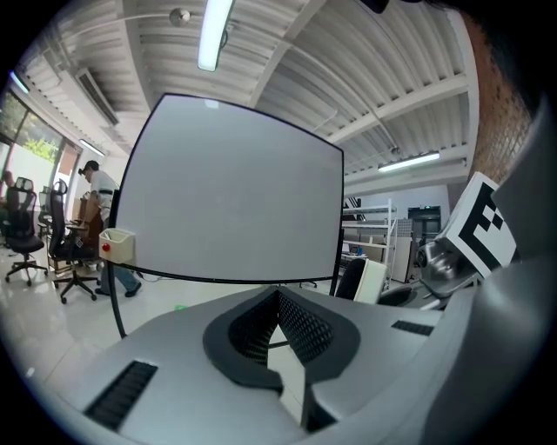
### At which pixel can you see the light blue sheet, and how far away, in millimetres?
I can't find the light blue sheet in this picture.

### Please report the distance between the lens and the spot at column 216, row 269. A rough figure will do.
The distance between the lens and the spot at column 216, row 269 is 532 millimeters.

### For this image, determine the depth of the spot at column 244, row 233. A rough figure will do.
The z-distance from the camera to the spot at column 244, row 233 is 579 millimeters.

